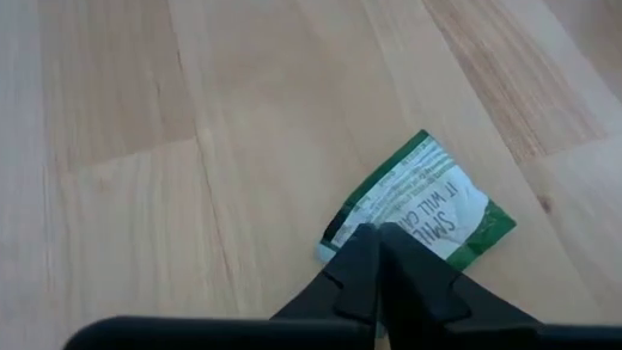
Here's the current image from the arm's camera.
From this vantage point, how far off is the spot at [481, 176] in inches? 4.6 inches.
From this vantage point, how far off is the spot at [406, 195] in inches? 4.3 inches.
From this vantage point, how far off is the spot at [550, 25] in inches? 5.5 inches.
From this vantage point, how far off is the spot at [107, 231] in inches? 4.4 inches.
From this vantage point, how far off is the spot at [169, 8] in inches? 5.6 inches.
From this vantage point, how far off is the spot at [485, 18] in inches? 5.5 inches.
